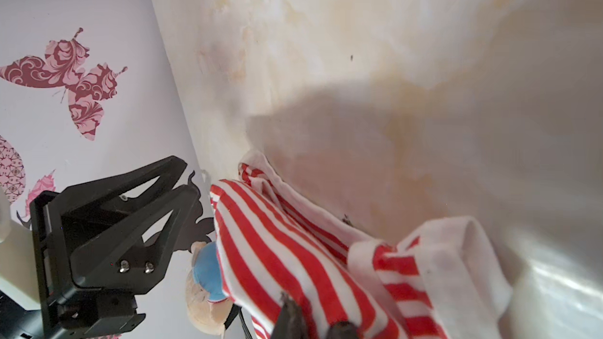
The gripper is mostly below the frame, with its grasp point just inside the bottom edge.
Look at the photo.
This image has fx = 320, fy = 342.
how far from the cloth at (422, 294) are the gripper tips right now 3.2 centimetres.
